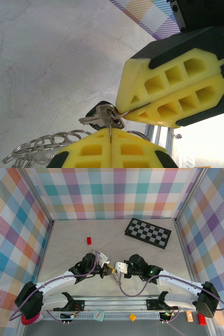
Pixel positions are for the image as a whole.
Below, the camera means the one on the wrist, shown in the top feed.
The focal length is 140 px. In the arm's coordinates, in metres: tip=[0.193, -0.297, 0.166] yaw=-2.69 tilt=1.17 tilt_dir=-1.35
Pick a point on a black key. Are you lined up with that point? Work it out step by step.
Black key: pixel (92, 112)
Spot straight below the gripper: (62, 164)
Error right in the picture ≈ -0.008 m (as if seen from straight overhead; perspective puts the point's pixel right of the landing spot)
Error up in the picture ≈ 0.022 m
Picture right, in the arm's axes = (cos(yaw), sin(yaw)) = (cos(-2.69), sin(-2.69)) = (-0.900, -0.436)
Picture up, in the arm's axes = (-sin(yaw), cos(yaw)) = (0.436, -0.900)
Move = error right · picture right + error up · picture up = -0.008 · (-0.900, -0.436) + 0.022 · (0.436, -0.900) = (0.017, -0.016) m
Target = tip + move = (0.193, -0.297) + (0.017, -0.016) = (0.210, -0.313) m
Distance to move = √(0.017² + (-0.016)²) = 0.023 m
Lined up (within 0.02 m)? 0.023 ≥ 0.02, so no
